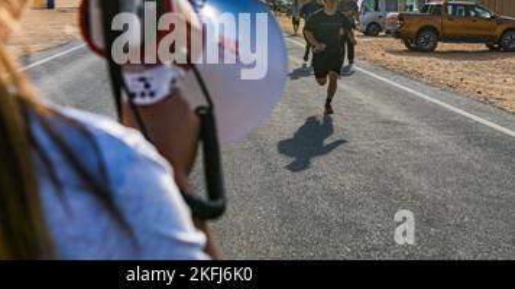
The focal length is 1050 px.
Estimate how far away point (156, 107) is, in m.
1.493
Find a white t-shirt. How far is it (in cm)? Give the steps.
Position in the image: (126, 188)
Opposite edges: (33, 117), (194, 259)
Span in pixels = sqrt((194 - 33)**2 + (259 - 117)**2) = 215 px
True span ~ 23.7 cm
Depth = focal length * true span / span in pixels = 1050 * 23.7 / 215 = 115.7 cm
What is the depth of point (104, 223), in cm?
115.8
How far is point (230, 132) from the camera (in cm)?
173.0
